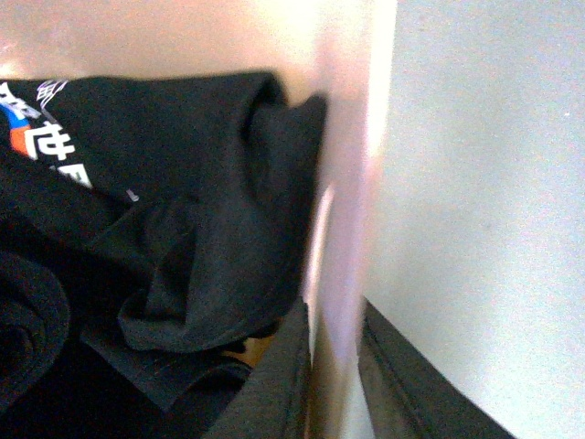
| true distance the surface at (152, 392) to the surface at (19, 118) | 20.5 cm. |
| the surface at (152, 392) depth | 17.6 cm. |
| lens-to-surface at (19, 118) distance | 24.4 cm. |
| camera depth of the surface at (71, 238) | 24.9 cm. |
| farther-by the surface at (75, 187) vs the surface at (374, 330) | 16.9 cm. |
